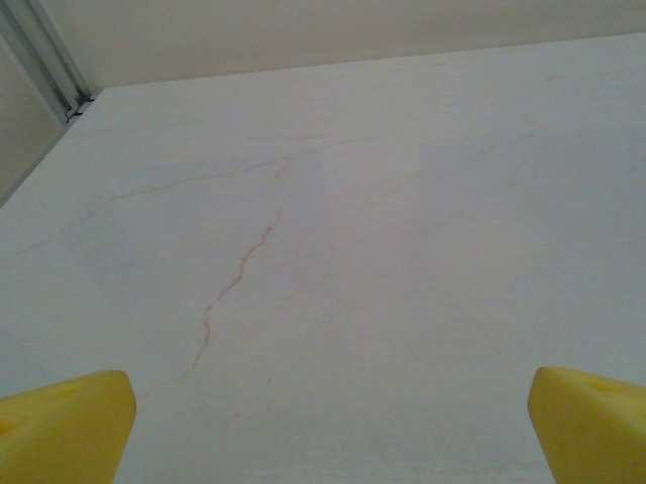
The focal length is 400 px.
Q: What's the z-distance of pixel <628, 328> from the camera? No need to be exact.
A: The depth is 17 cm.
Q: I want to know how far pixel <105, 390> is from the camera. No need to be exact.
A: 8 cm, roughly.
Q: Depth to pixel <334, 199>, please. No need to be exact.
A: 25 cm.
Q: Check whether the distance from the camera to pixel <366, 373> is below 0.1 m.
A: No.
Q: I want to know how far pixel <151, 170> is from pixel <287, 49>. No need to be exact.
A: That's roughly 21 cm.
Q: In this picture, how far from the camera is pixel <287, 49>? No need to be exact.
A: 42 cm, roughly.
